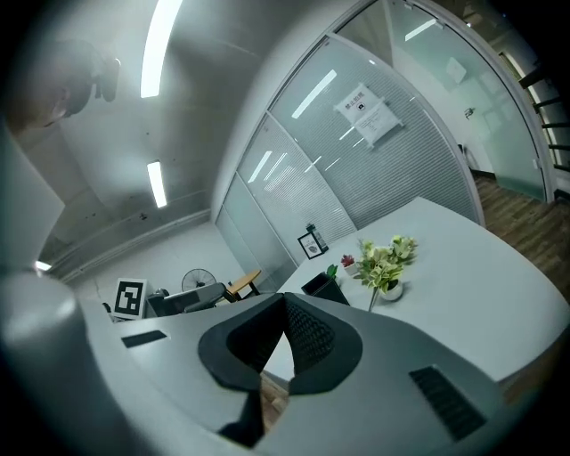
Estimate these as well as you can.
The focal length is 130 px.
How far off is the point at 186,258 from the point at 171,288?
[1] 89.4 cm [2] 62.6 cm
[1]
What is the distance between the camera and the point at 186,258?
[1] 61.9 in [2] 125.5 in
[2]
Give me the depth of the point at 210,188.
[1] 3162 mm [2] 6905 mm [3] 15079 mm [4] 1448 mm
[1]
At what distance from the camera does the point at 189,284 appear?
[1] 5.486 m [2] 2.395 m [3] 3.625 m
[2]
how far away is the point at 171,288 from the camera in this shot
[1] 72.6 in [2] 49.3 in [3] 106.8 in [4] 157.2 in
[3]
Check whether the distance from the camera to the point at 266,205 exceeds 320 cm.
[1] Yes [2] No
[2]
